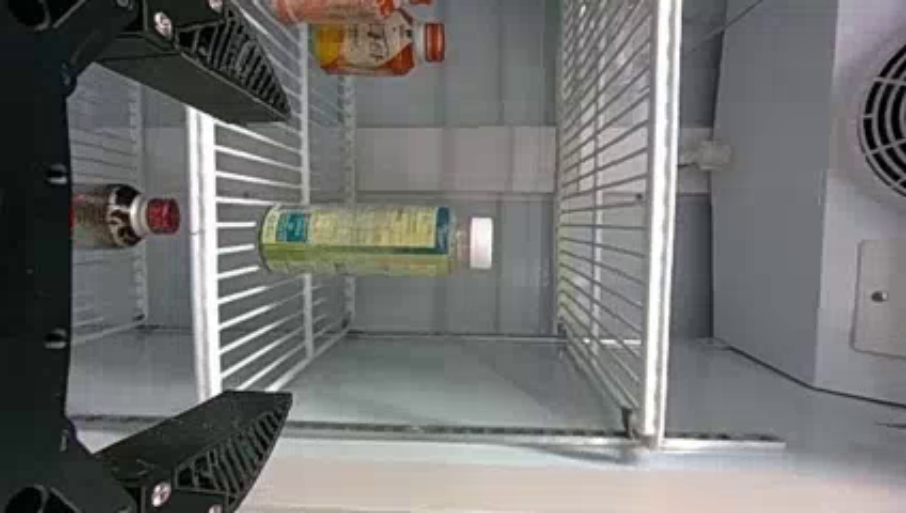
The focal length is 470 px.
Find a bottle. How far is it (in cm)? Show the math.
Location: (114, 214)
Endpoints: (125, 187), (125, 246)
Span in pixels = 246 − 187 = 59 px
True span ≈ 6.0 cm
Distance = focal length × true span ÷ span in pixels = 470 × 6.0 ÷ 59 = 47.8 cm
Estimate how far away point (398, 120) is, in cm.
62.4
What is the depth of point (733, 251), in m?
0.547
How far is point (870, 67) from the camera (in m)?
0.376
